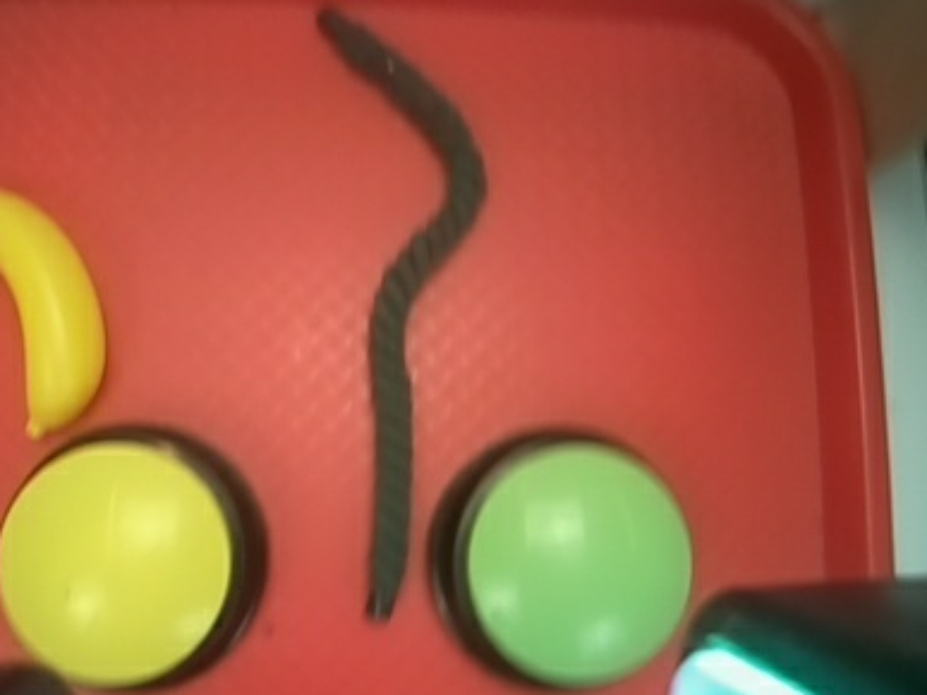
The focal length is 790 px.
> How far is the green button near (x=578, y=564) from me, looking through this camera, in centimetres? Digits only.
24.0
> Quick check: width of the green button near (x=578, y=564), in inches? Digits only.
2.8
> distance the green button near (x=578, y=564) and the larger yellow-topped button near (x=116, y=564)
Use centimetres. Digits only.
13.9
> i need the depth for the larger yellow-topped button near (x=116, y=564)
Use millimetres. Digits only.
232
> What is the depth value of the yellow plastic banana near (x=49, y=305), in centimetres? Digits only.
25.4
